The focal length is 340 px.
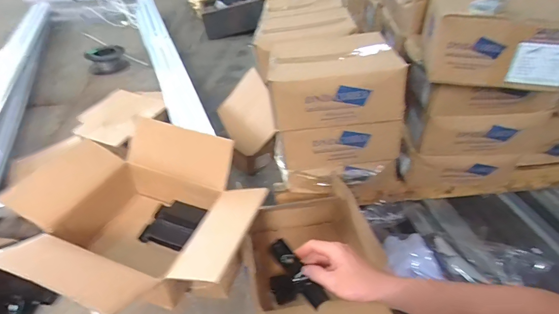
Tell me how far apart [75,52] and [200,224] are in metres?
1.959

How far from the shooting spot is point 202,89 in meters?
1.893

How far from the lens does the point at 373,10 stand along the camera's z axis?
120.8 centimetres

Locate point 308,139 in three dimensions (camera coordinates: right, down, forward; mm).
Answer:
(75, -46, 865)

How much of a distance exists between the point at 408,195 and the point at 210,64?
4.363 ft

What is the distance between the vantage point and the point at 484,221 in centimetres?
103.6

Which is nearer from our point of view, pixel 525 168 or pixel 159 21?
pixel 525 168

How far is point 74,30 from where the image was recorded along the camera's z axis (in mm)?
2326

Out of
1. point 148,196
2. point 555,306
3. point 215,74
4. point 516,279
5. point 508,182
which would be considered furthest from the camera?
point 215,74

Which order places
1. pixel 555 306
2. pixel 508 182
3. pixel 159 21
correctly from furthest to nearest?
1. pixel 159 21
2. pixel 508 182
3. pixel 555 306

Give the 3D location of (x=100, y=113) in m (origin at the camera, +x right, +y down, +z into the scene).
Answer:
(-0.750, -0.181, 1.414)

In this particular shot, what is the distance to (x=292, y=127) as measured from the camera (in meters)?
0.836

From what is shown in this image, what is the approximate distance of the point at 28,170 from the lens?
40.77 inches

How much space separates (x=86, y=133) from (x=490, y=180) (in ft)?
4.816

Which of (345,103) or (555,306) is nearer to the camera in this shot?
(555,306)

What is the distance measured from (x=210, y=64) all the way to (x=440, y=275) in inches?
61.92

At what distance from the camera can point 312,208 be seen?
39.46 inches

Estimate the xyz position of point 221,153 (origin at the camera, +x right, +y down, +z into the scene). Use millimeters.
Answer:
(-150, -9, 865)

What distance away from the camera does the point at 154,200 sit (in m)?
0.988

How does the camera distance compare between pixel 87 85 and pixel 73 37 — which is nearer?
pixel 87 85

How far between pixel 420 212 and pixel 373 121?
39.5 centimetres

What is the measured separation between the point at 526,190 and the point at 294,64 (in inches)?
35.75

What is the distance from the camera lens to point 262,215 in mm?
1028
